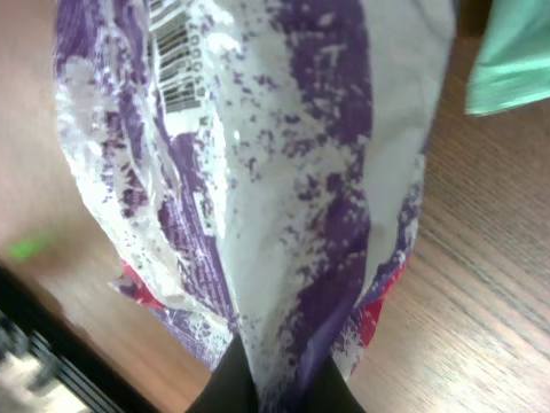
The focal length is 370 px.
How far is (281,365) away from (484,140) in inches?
5.27

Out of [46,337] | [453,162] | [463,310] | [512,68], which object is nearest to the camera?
[512,68]

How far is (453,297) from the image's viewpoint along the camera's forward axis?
0.184 meters

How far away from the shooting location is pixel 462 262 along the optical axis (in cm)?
17.6

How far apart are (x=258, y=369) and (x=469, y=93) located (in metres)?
0.138

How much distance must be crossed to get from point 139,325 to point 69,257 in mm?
90

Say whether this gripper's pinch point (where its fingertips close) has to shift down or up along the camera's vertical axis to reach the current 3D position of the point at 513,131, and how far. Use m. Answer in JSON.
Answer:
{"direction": "up", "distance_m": 0.064}

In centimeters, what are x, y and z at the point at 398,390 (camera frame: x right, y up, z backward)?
(7.4, -11.1, -22.3)

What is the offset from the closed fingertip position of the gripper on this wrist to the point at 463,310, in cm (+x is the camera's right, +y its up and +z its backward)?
(9.4, -1.7, -9.0)

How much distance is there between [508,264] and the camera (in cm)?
16.6

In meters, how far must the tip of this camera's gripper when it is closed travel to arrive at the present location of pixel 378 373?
0.159

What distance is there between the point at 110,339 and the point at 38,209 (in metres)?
0.141

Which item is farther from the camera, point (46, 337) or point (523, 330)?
point (46, 337)

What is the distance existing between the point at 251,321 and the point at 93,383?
0.402 metres

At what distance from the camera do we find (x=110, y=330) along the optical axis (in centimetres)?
35.7

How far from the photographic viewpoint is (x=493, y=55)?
0.132m

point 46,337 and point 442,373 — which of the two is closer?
point 442,373

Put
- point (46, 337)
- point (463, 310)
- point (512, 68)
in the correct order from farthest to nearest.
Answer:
point (46, 337)
point (463, 310)
point (512, 68)

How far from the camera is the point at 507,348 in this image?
7.16 inches

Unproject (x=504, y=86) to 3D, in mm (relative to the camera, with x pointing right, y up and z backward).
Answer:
(85, 44, -137)

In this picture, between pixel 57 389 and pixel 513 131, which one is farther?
pixel 57 389

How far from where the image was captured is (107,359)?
38.3cm

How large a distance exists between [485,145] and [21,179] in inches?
13.99

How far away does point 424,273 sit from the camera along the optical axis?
186 millimetres

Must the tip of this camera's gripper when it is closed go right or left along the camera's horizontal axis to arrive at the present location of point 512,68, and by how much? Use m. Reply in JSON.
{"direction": "right", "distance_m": 0.083}

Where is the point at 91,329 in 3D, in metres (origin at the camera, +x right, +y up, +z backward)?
(-0.186, -0.125, -0.374)

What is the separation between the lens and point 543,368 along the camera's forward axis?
17.7cm
